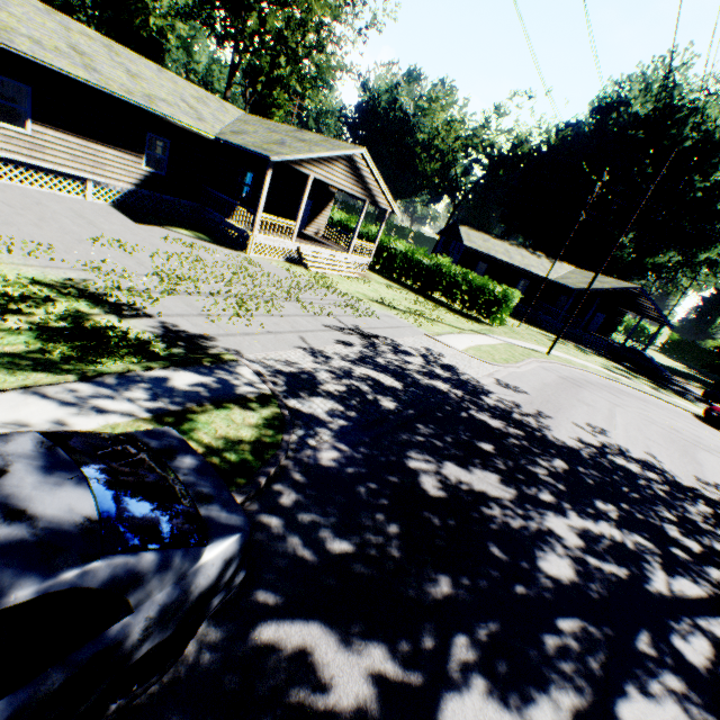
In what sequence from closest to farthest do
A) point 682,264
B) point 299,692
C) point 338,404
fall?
point 299,692, point 338,404, point 682,264

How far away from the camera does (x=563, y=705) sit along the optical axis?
3877 millimetres

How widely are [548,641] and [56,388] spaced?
748 centimetres

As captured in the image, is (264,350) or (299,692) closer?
(299,692)

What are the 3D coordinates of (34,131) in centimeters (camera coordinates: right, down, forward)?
(-1236, -869, 1366)

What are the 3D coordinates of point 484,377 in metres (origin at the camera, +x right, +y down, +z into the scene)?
(4.67, 0.66, 13.52)

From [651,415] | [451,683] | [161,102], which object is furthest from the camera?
[651,415]

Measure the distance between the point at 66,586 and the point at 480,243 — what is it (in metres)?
40.0

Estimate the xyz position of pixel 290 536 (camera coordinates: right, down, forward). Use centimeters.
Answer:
(-87, 222, 455)

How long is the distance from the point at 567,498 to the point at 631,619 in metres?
2.64

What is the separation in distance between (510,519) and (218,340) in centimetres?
723

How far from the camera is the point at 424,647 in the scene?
12.8 ft

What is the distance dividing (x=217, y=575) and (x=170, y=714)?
3.55 ft

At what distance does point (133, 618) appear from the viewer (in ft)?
7.64

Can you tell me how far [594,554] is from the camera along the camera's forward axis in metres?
6.44

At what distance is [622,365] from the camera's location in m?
32.2

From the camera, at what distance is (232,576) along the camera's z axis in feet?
10.1

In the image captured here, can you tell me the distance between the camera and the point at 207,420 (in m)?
5.78

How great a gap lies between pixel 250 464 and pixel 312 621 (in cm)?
223

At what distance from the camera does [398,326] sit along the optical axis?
1584 cm

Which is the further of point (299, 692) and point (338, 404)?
point (338, 404)

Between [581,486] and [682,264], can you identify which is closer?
[581,486]

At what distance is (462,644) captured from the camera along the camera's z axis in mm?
4094
